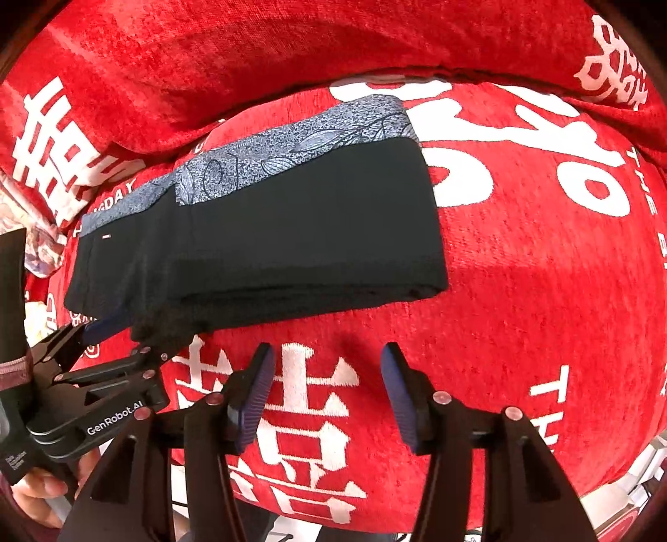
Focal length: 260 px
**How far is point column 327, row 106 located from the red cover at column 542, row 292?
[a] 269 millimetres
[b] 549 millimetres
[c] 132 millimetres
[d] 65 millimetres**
a

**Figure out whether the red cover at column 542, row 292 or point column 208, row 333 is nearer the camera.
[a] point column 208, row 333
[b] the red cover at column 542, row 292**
b

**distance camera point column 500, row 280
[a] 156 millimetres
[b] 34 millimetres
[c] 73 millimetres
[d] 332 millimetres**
a

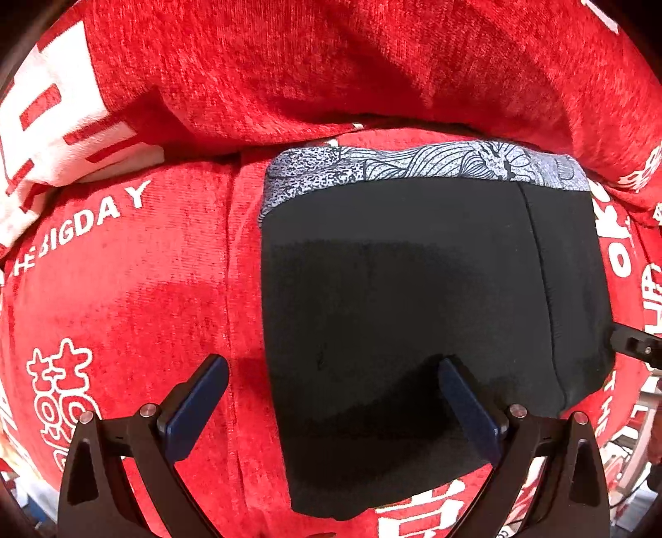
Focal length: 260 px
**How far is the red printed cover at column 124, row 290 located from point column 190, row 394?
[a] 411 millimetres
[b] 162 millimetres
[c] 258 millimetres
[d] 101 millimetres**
b

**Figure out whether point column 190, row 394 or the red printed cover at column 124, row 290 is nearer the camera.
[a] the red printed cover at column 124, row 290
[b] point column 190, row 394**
b

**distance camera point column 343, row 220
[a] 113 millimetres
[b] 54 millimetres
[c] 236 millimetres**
a

